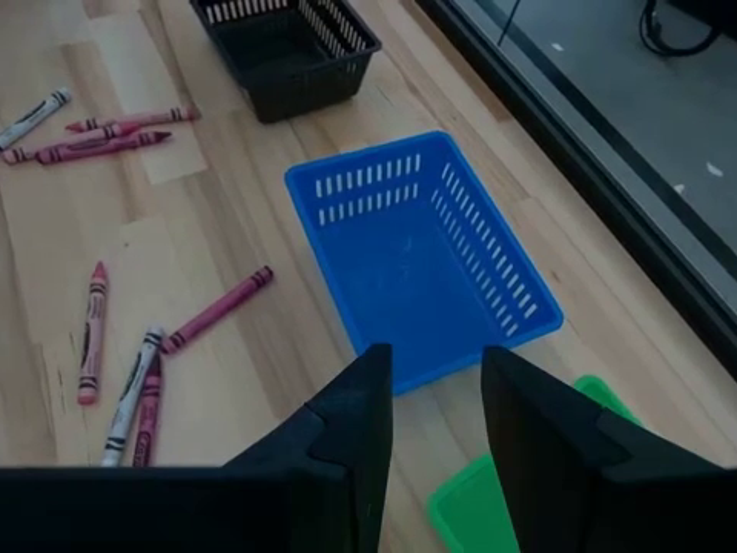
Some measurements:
Let me know the depth of point (x=135, y=135).
(A) 0.38 m
(B) 0.84 m
(C) 1.82 m
(D) 0.18 m
(A)
What depth does the camera see point (x=464, y=289) at?
(A) 0.34 m
(B) 0.19 m
(A)
What's nearer the camera in this picture, point (x=51, y=409) or point (x=234, y=269)?
(A) point (x=234, y=269)
(B) point (x=51, y=409)
(B)
Could you estimate how far point (x=350, y=255) is from the camera?
(A) 0.34 m
(B) 0.64 m
(A)
please estimate depth for point (x=647, y=418)
(A) 0.14 m
(B) 0.30 m
(B)
Work out how far point (x=493, y=424) is from the camera's viewpoint.
(A) 0.09 m
(B) 0.17 m
(C) 0.32 m
(D) 0.58 m
(A)
